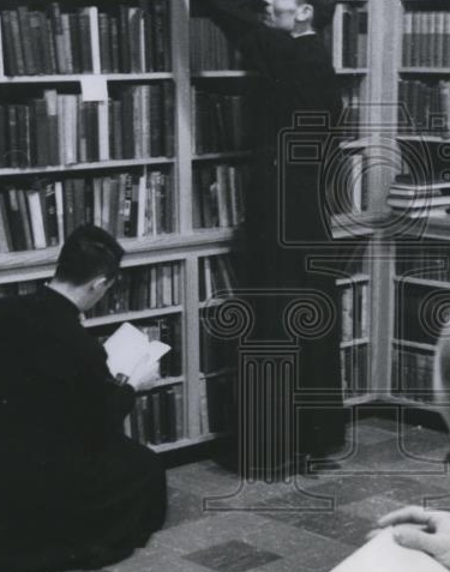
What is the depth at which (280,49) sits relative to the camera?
463 cm

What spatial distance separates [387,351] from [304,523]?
124cm

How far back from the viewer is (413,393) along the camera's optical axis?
532cm

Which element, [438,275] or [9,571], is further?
[438,275]

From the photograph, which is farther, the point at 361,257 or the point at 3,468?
the point at 361,257

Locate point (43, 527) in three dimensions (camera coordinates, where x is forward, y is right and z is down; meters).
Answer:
(4.05, -0.57, 0.76)

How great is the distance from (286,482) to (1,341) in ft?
4.22

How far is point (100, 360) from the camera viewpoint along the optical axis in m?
4.09

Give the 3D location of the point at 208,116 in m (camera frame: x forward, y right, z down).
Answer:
(4.76, -0.06, -0.62)

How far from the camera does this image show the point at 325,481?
15.5ft

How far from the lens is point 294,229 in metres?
4.86

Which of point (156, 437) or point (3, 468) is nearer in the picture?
point (3, 468)

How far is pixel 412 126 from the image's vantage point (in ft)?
17.3

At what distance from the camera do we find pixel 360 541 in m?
4.24

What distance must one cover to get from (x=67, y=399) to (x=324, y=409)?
48.0 inches

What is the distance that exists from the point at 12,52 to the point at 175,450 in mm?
1615

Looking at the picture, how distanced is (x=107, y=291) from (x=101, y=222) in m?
0.25

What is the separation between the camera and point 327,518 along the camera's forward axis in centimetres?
441

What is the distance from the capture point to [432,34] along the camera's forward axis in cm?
505

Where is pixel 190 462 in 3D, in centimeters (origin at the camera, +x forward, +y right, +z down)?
(495, -13, 68)

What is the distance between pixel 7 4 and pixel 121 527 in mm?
1770
